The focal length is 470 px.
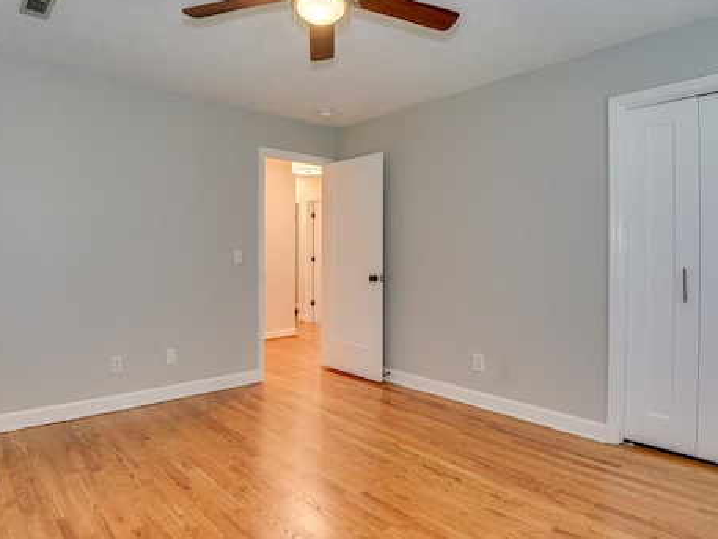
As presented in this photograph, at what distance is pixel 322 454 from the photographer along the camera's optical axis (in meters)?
2.86

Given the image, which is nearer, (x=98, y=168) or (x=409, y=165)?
(x=98, y=168)

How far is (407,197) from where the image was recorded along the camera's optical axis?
14.1 feet

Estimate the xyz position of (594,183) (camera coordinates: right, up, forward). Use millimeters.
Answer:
(1526, 566, 3117)

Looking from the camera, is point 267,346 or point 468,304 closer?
point 468,304

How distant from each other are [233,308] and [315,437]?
1544 mm

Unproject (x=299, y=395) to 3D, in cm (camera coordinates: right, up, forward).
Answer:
(-50, -104, 400)

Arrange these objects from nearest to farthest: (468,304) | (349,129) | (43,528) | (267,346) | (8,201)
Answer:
(43,528) < (8,201) < (468,304) < (349,129) < (267,346)

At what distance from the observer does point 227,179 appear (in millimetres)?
4106

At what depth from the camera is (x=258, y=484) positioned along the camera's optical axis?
2490 millimetres

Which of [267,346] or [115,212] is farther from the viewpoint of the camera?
[267,346]

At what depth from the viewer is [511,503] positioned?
92.9 inches

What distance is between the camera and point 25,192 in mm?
3125

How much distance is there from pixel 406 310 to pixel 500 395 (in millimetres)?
1094

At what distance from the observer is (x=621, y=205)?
119 inches

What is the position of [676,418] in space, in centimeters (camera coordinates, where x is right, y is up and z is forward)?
(187, -87, 291)

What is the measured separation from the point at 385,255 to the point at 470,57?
1.94 m

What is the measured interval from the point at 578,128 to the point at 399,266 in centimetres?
186

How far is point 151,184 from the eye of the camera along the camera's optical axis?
3684mm

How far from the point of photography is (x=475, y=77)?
11.5 feet

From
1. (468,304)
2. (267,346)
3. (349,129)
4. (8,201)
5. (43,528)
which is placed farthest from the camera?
(267,346)

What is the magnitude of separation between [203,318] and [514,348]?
2.51 meters

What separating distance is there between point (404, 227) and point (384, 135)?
0.91 metres
